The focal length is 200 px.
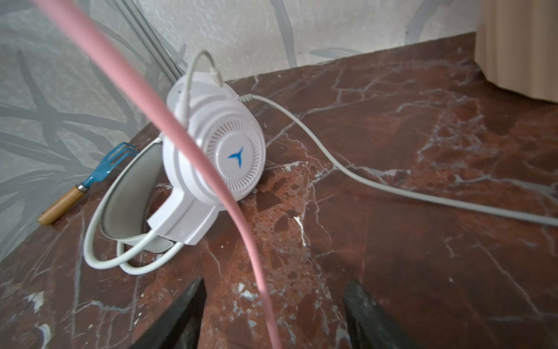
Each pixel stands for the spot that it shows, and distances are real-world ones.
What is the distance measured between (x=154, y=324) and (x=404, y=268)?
0.442ft

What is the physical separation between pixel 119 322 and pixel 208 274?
0.094m

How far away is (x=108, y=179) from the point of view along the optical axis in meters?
0.391

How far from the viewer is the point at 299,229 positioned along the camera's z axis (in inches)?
6.52

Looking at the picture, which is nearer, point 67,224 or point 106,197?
point 106,197

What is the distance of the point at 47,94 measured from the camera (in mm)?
417

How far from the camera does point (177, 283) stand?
18.0cm

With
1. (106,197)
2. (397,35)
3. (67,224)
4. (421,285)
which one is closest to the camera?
(421,285)

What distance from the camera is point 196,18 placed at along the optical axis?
1.453 ft

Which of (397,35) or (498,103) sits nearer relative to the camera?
(498,103)

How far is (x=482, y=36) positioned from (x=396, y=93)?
7.3 cm

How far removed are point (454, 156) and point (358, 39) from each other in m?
0.267

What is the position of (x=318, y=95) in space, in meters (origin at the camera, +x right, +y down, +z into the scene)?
(0.067, -0.107, 0.281)

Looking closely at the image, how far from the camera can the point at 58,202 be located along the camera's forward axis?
0.361m

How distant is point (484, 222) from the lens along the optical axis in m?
0.121

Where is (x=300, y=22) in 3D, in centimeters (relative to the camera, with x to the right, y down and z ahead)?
(5.2, -25.9, 35.3)

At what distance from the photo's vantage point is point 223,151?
0.532 ft
